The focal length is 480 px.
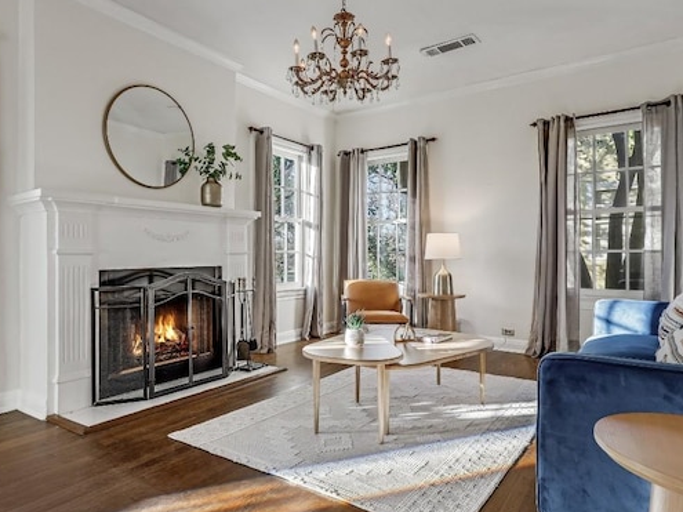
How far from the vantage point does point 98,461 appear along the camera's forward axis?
2446mm

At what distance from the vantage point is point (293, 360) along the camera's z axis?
4.71 metres

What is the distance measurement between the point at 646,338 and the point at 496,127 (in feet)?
9.59

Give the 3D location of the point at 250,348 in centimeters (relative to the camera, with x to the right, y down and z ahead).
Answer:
(-90, 91, 470)

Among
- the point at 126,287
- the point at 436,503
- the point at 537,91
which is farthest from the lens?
the point at 537,91

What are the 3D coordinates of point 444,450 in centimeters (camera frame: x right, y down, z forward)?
(55, 104, 257)

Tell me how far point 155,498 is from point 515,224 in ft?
14.2

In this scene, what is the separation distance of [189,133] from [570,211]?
3682mm

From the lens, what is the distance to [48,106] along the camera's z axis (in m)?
3.24

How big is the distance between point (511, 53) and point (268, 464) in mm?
4151

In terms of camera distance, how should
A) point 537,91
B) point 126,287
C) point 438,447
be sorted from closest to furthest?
point 438,447, point 126,287, point 537,91

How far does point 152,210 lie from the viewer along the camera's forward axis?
3.65m

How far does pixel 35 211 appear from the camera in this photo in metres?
3.17

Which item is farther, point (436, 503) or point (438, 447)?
point (438, 447)

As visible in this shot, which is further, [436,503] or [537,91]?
[537,91]

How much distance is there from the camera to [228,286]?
13.9ft

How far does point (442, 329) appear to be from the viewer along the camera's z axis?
516 centimetres

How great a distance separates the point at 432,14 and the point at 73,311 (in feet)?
11.2

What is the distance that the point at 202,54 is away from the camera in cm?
433

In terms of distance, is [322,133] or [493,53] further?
[322,133]

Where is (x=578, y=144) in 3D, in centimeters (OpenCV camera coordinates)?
(238, -112, 489)

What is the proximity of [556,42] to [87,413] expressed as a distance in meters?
4.80

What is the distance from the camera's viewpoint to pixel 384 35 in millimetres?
4171
